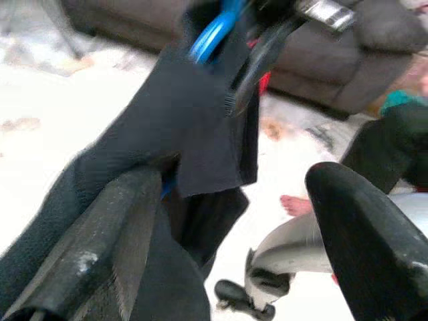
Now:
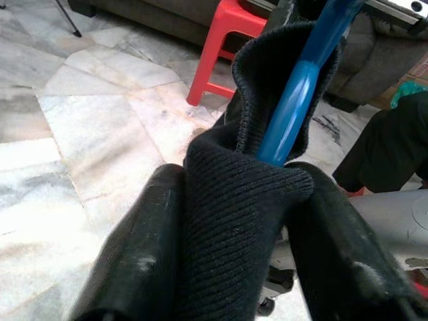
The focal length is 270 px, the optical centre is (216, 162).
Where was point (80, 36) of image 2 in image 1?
[81, 57]
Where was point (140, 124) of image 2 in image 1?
hidden
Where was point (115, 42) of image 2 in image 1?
[115, 61]
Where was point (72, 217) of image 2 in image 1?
hidden
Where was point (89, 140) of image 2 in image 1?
hidden
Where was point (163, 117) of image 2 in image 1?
hidden
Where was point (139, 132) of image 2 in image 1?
hidden
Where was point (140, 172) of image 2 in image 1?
hidden
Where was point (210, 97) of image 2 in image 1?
hidden
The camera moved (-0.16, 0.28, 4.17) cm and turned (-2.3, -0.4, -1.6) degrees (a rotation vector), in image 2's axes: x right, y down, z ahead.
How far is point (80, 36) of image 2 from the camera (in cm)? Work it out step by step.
Same point in image 1: (81, 57)
Lens distortion: small
Corrected for the turn = (81, 57) rotated by (2.3, 0.4, 1.6) degrees = (84, 41)
Shift in y = 41 - 36 = 5 px, too small to triangulate
Depth by eye: about 125.9 cm
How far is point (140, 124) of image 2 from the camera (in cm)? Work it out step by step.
Same point in image 1: hidden, so can't triangulate
Depth by eye: about 104.8 cm
